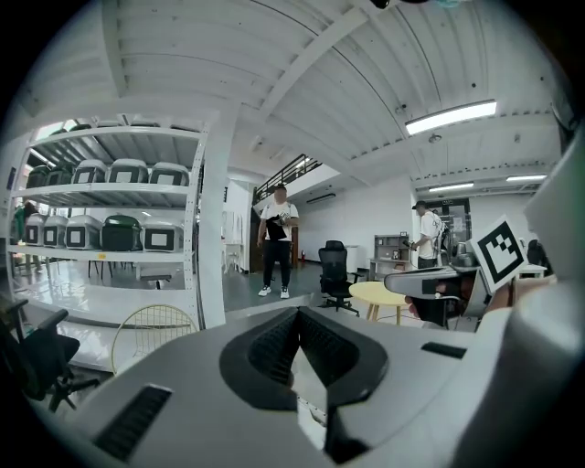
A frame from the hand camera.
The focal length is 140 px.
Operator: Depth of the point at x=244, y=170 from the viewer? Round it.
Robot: Approximately 722 cm.
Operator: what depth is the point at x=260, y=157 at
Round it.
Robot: 725 cm from the camera.
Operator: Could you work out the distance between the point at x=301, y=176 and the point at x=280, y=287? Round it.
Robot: Roughly 324 cm.
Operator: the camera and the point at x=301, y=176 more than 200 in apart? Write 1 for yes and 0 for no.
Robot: 0
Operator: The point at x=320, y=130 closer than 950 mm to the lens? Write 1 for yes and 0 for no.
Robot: 0
